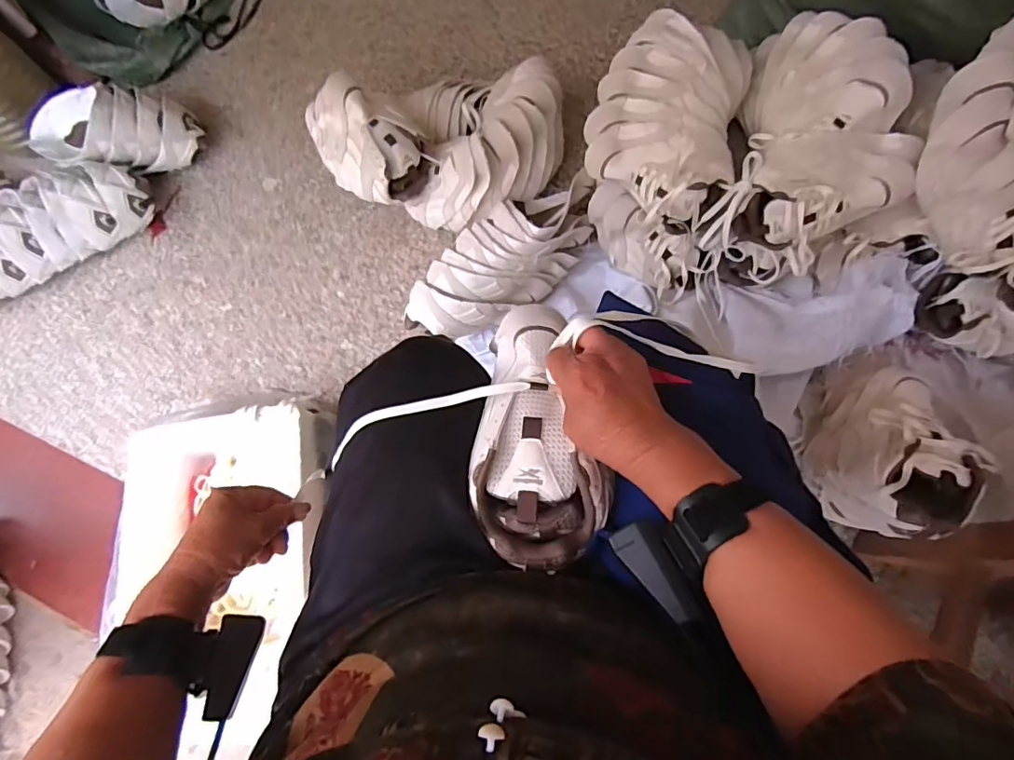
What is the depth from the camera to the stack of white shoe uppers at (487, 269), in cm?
88.4
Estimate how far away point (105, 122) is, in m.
0.986
